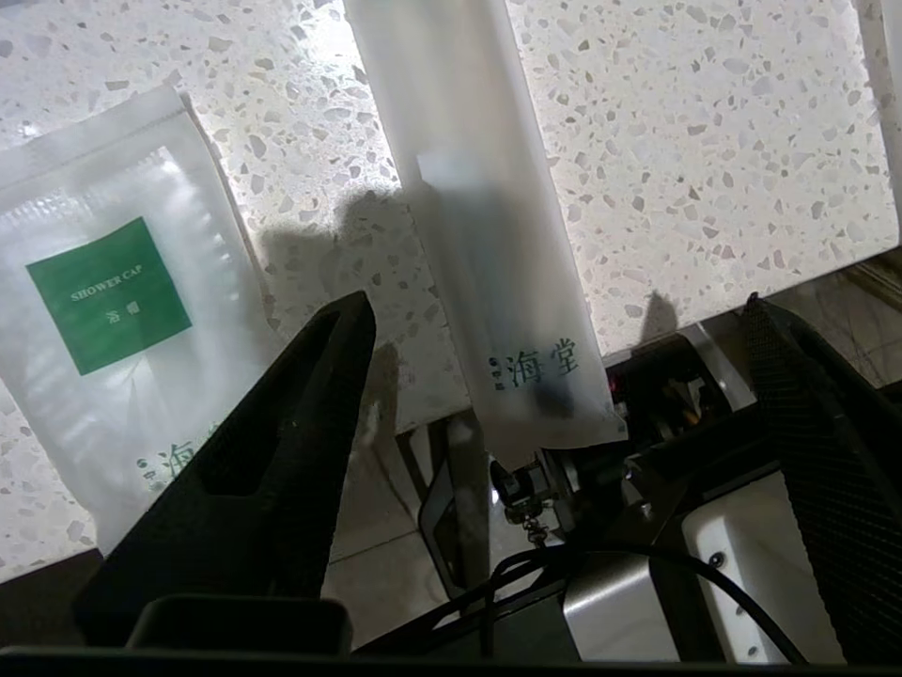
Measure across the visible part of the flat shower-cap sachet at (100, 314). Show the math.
Physical span ~ 6.5 cm
Edge pixels: (0, 376), (239, 229)
Apparent span = sqrt((239 - 0)**2 + (376 - 229)**2) = 281 px
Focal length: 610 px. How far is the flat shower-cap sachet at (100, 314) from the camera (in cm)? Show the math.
Depth = focal length * physical span / apparent span = 610 * 6.5 / 281 = 14.1 cm
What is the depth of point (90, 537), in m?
0.157
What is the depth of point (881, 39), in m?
0.175
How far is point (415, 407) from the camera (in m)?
0.167
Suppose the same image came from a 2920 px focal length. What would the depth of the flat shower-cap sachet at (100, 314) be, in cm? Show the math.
Depth = focal length * physical span / apparent span = 2920 * 6.5 / 281 = 67.5 cm
